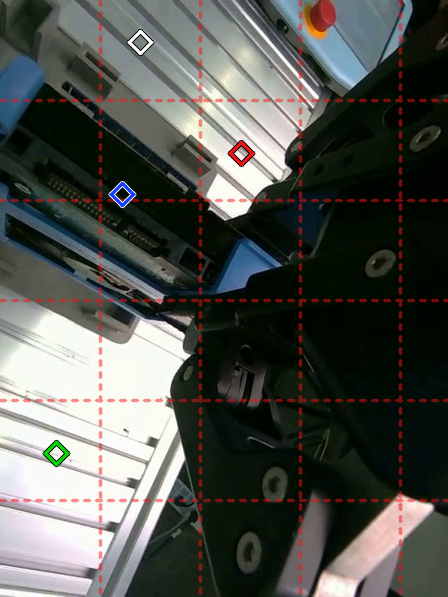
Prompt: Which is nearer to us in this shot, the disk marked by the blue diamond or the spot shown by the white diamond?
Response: The disk marked by the blue diamond.

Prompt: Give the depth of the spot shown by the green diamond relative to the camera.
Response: Approximately 31.2cm.

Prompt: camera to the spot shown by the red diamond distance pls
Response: Approximately 41.5cm.

